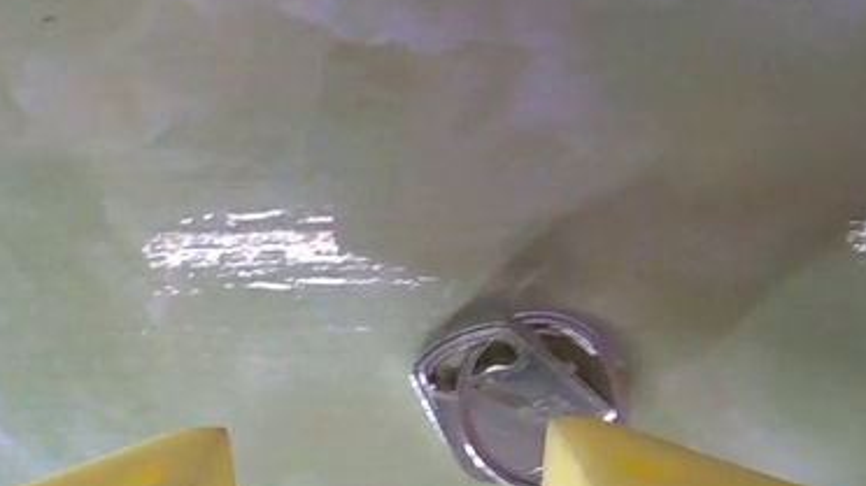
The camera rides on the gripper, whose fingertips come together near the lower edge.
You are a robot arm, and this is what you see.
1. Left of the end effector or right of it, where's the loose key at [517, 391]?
Hmm, right.
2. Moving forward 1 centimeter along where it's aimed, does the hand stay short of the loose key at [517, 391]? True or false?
True.
